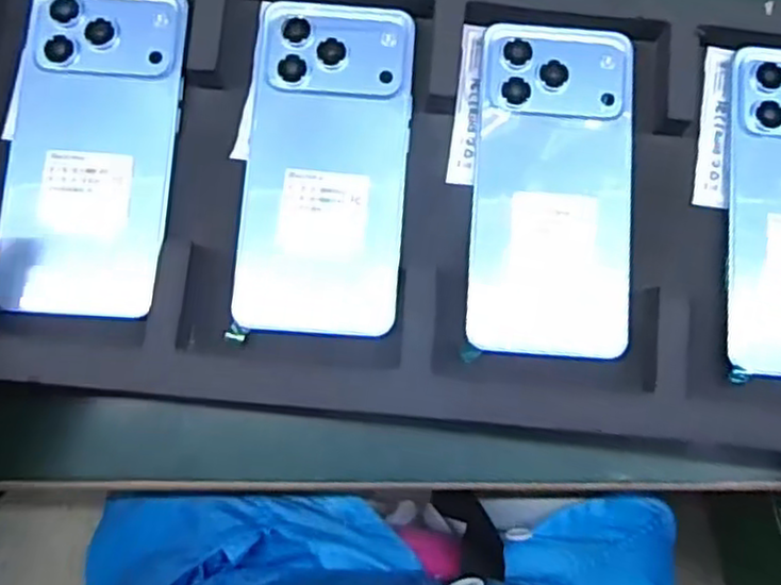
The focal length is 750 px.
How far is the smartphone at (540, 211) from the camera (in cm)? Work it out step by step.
Edge pixels: (557, 27), (546, 357)
Actual size across the line of sight ≈ 16.0 cm
Apparent size = sqrt((557 - 546)^2 + (357 - 27)^2) = 330 px
Distance from the camera = focal length * actual size / apparent size = 750 * 16.0 / 330 = 36.4 cm
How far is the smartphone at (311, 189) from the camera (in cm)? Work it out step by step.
Edge pixels: (333, 3), (309, 335)
Actual size across the line of sight ≈ 15.9 cm
Apparent size = sqrt((333 - 309)^2 + (335 - 3)^2) = 333 px
Distance from the camera = focal length * actual size / apparent size = 750 * 15.9 / 333 = 35.8 cm
